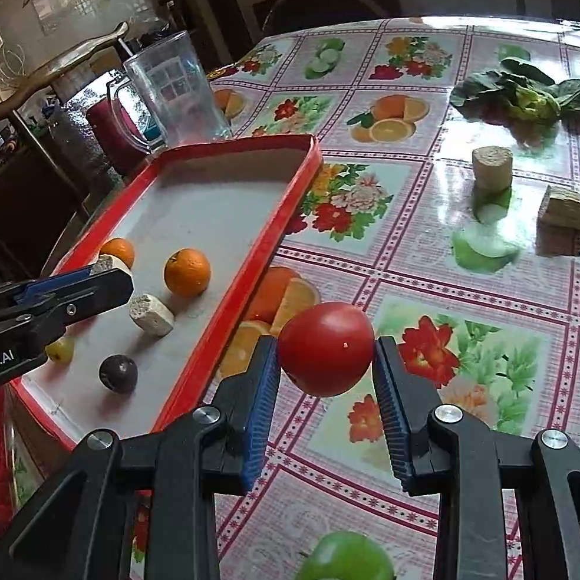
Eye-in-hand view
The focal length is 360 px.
the small orange near <188, 268> z-depth	23 centimetres
distance from camera to the red-rimmed white tray	32 centimetres
camera-nearest of the red tomato and the beige chunk near <564, 207>	The red tomato
the red tomato est. width	3 centimetres
